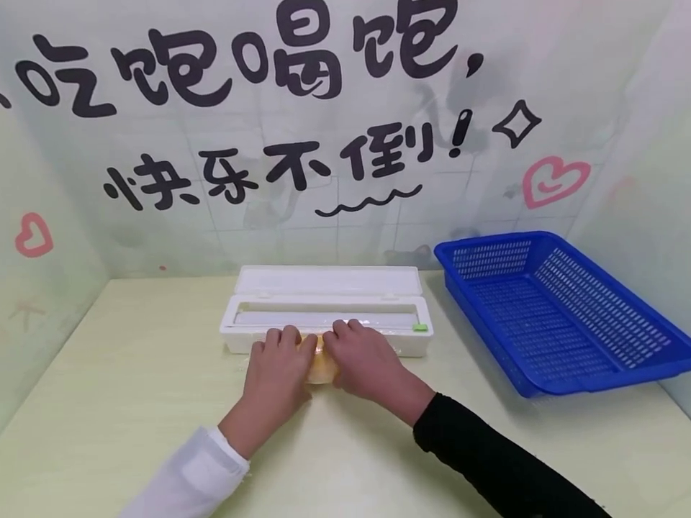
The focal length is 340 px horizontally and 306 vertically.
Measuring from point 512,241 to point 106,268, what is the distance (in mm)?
846

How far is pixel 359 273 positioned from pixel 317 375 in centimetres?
21.4

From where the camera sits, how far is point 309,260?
2.411 ft

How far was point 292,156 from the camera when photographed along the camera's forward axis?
1.865 ft

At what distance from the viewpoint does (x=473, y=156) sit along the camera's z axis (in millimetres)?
602

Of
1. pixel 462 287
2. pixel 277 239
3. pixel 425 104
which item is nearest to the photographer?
pixel 425 104

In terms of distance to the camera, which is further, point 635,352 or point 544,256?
point 544,256

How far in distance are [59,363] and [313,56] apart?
68.3 centimetres

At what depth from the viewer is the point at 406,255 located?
2.494 ft

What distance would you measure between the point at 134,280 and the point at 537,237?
86.3 cm

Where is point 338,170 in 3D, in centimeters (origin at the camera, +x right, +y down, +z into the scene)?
(-1.3, -16.8, 59.3)

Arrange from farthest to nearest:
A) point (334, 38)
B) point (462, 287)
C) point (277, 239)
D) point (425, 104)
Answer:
point (277, 239)
point (462, 287)
point (425, 104)
point (334, 38)

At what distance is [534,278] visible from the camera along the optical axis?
744 millimetres

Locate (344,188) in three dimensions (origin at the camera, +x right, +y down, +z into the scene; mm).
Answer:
(-3, -140, 622)

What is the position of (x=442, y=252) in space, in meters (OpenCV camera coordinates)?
(0.187, -0.013, 0.675)

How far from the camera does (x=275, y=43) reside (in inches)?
18.08

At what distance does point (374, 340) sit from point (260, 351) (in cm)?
15.4

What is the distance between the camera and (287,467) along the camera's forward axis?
0.456 meters

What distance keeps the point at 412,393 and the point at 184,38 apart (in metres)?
0.570

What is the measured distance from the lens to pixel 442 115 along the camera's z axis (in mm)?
549

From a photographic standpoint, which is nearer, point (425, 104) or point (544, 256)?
point (425, 104)

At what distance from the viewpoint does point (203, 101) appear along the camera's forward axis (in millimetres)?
495
